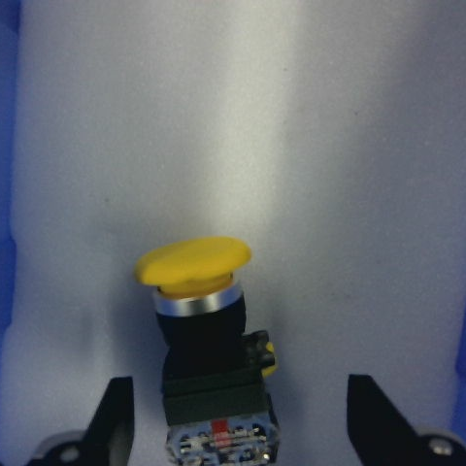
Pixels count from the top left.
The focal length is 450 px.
Question: If a cloth were dragged sideways across the view toward the right, which would be the final one it met, the white foam at pixel (323, 133) or the yellow button at pixel (196, 267)?
Answer: The white foam

Question: In a mirror-image copy of this picture, where would the white foam at pixel (323, 133) be relative to the yellow button at pixel (196, 267): right or left?
Answer: Left

